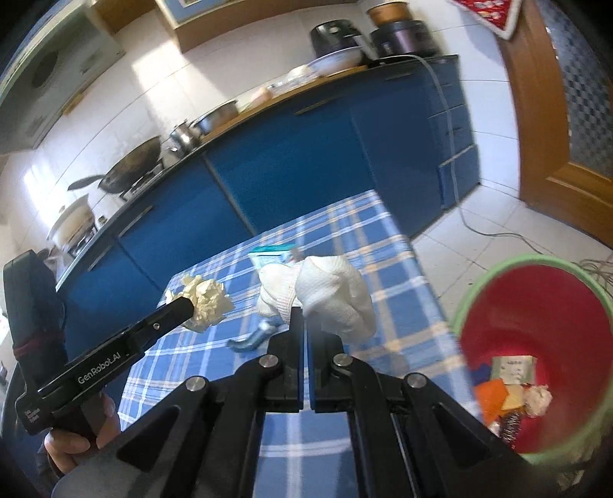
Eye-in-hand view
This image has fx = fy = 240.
Range to pixel 319,228? 0.424 meters.
Depth to pixel 448,380, please. 0.148 meters.
Quick one: depth of pixel 488,131? 0.815 meters.
What distance is pixel 246,291 from the camera at? 0.378 meters.
